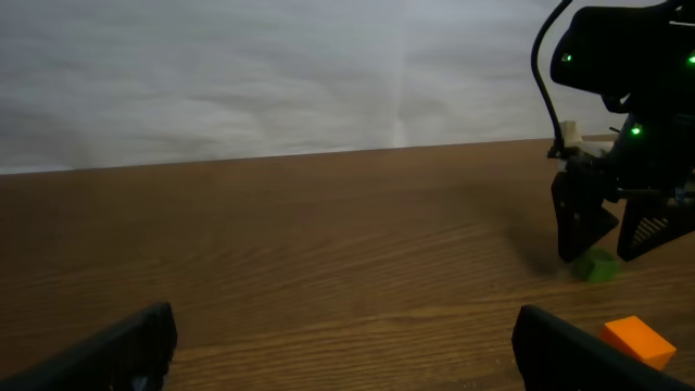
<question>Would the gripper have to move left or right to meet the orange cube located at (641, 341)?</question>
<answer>Right.</answer>
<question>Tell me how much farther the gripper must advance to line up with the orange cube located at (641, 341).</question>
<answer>8.9 centimeters.</answer>
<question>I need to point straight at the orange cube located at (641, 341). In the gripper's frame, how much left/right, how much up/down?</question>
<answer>18.5 centimeters right and 10.3 centimeters down.</answer>
